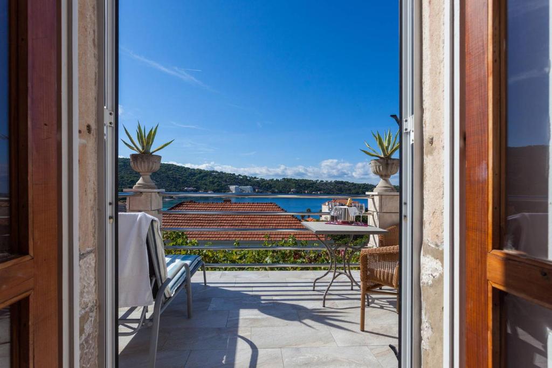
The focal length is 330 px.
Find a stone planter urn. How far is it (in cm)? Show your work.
Pixel: (145, 169)
Edge pixels: (144, 153), (145, 188)
Apparent size = √((145 − 144)² + (188 − 153)²) = 35 px
Actual size ≈ 44.1 cm
Depth = focal length × actual size / apparent size = 330 × 44.1 / 35 = 415.8 cm
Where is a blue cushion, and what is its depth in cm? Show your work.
Pixel: (179, 268)
Edge pixels: (168, 289), (188, 254)
Apparent size = √((188 − 168)² + (289 − 254)²) = 40 px
Actual size ≈ 34.9 cm
Depth = focal length × actual size / apparent size = 330 × 34.9 / 40 = 287.9 cm
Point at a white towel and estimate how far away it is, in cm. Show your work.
Pixel: (134, 259)
Edge pixels: (134, 212), (134, 306)
Apparent size = 306 − 212 = 94 px
Actual size ≈ 64.0 cm
Depth = focal length × actual size / apparent size = 330 × 64.0 / 94 = 224.7 cm
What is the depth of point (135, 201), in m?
4.033
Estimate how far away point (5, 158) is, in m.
1.302
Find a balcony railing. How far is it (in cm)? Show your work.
Pixel: (260, 231)
Edge pixels: (119, 196), (395, 213)
Apparent size = √((395 − 119)² + (213 − 196)²) = 277 px
Actual size ≈ 349.0 cm
Depth = focal length × actual size / apparent size = 330 × 349.0 / 277 = 415.8 cm
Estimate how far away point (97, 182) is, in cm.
166.7
